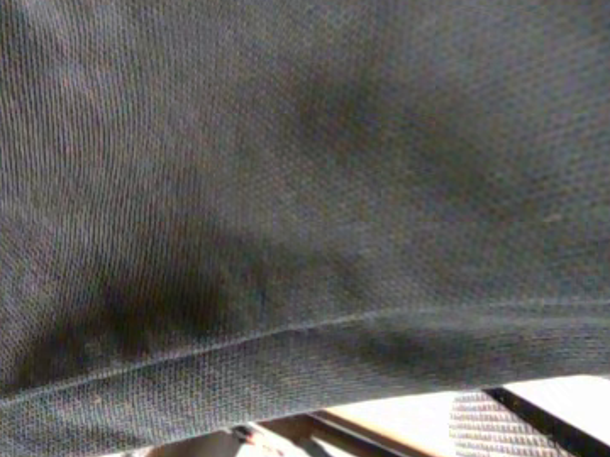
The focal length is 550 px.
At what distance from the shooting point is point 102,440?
10.4cm

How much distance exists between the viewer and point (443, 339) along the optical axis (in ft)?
0.323

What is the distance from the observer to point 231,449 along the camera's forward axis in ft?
1.344

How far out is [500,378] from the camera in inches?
4.05

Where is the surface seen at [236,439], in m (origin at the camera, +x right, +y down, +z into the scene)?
(-0.052, 0.156, 0.412)

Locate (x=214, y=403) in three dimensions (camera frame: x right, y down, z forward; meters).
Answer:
(-0.017, 0.032, 0.100)

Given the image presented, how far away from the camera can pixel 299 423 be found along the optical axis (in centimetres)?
35.5

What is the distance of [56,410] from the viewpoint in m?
0.103

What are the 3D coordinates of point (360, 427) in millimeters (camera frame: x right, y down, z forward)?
(29, 112, 325)

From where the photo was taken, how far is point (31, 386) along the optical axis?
0.331 feet

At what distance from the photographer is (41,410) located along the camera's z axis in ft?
0.337

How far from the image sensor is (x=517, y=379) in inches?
4.02

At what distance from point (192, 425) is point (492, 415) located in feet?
0.164
